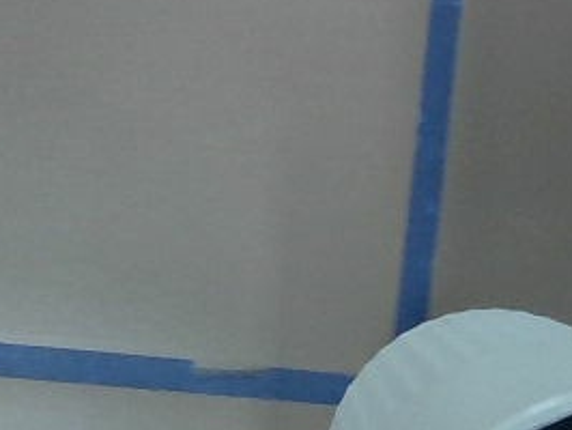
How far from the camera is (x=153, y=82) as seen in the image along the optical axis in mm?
301

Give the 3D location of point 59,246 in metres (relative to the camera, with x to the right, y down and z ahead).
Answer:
(-0.067, 0.009, 0.295)

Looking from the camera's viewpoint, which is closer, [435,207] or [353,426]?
[353,426]

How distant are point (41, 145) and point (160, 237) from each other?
0.146 ft

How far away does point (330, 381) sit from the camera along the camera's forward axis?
0.30m

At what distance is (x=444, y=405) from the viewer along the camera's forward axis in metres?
0.18

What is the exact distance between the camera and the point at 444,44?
12.18 inches

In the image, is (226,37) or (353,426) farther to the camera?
(226,37)

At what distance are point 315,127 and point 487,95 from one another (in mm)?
54

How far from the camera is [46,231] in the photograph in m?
0.29

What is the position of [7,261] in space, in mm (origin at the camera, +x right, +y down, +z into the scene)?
(-82, 14, 294)

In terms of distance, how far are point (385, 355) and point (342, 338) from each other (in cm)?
4.5

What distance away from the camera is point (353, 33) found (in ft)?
1.01

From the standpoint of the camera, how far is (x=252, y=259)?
300 mm

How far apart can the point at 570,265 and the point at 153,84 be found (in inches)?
5.46

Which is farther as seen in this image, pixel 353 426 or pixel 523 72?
pixel 523 72

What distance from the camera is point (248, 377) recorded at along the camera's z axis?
297mm

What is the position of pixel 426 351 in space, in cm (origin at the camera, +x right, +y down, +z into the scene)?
(3.3, 3.2, 23.5)

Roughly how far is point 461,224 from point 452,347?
8.2 centimetres

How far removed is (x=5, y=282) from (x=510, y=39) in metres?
0.17

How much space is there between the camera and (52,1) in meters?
0.30
